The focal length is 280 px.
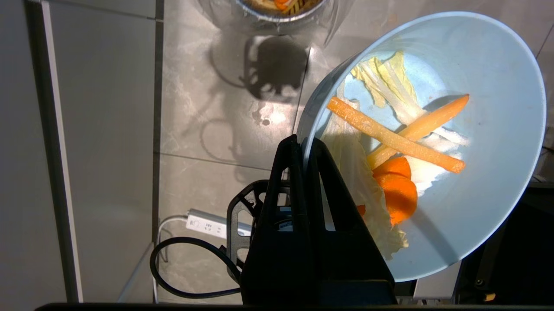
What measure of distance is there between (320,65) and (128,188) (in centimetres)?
54.5

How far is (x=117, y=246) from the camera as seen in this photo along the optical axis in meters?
0.593

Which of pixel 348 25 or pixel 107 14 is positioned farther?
pixel 348 25

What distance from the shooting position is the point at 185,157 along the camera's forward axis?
2.721 ft

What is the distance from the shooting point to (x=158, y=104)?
0.762m

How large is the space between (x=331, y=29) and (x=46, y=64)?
0.416m

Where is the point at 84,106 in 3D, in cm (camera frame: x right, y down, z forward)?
(-27.6, -7.6, 39.7)

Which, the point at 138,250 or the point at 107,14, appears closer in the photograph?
the point at 107,14

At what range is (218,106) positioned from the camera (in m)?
0.768

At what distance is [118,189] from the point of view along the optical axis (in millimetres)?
552

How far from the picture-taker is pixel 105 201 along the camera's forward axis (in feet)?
1.667

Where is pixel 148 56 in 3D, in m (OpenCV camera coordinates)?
(-0.273, -0.218, 0.587)

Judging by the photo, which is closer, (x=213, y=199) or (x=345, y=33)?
(x=345, y=33)

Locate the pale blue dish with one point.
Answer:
[476,87]

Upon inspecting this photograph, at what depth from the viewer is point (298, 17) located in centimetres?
42.8

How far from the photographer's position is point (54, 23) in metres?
0.317

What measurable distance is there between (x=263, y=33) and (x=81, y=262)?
486 millimetres

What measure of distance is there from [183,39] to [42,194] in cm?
49.1
